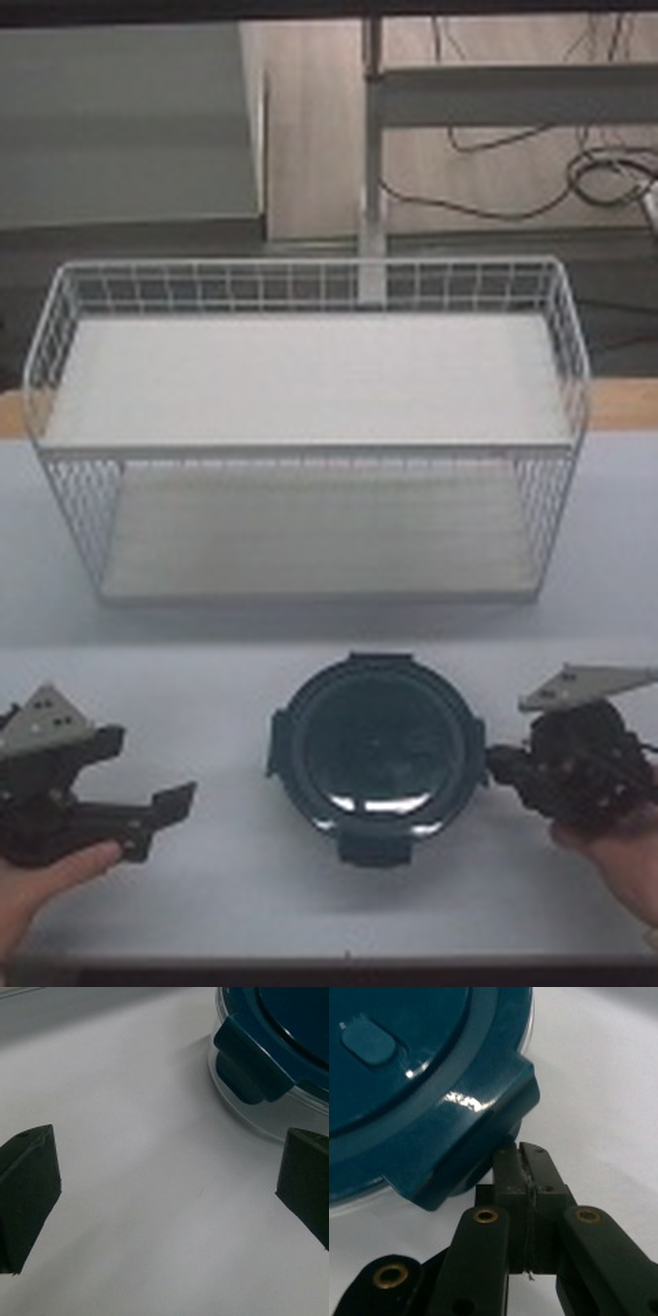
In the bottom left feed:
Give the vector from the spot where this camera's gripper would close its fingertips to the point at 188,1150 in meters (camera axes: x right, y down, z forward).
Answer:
(0.011, -0.007, 0.076)

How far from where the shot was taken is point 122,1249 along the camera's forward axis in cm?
14.8

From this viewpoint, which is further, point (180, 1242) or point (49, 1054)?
point (49, 1054)

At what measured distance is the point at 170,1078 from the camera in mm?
216

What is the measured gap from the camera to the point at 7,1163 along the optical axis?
0.074 metres

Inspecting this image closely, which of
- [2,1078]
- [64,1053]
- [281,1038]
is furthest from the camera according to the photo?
[64,1053]

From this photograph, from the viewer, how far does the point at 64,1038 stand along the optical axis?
20.7cm

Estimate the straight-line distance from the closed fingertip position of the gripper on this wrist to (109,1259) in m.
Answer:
0.064

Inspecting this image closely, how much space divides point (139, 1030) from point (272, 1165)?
0.469ft

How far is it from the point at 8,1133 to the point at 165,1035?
14.3 centimetres

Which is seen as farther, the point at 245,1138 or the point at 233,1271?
the point at 245,1138

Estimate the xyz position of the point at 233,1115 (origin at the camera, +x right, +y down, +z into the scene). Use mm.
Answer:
(49, -26, 215)

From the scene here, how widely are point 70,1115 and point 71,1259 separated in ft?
0.277

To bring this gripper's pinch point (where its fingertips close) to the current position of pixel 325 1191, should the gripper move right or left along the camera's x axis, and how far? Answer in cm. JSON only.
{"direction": "right", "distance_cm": 4.2}

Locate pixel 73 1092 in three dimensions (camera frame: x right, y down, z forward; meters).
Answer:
(-0.059, -0.038, 0.187)

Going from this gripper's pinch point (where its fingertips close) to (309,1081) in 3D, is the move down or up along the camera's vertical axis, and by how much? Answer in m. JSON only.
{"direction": "up", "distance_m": 0.041}

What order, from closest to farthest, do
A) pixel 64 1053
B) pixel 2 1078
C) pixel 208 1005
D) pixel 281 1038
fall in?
1. pixel 281 1038
2. pixel 2 1078
3. pixel 64 1053
4. pixel 208 1005

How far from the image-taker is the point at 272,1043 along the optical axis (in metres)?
0.152

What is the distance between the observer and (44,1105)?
17.6 cm

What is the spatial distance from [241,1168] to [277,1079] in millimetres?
65

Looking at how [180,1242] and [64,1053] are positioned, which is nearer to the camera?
[180,1242]

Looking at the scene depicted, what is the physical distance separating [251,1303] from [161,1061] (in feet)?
0.547

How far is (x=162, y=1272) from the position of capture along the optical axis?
0.485 feet

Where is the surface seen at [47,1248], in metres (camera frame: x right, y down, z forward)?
(-0.056, 0.046, 0.138)

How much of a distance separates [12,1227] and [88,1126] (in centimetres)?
11.1

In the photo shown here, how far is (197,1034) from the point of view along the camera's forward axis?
249mm

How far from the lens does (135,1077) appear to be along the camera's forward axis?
8.17 inches
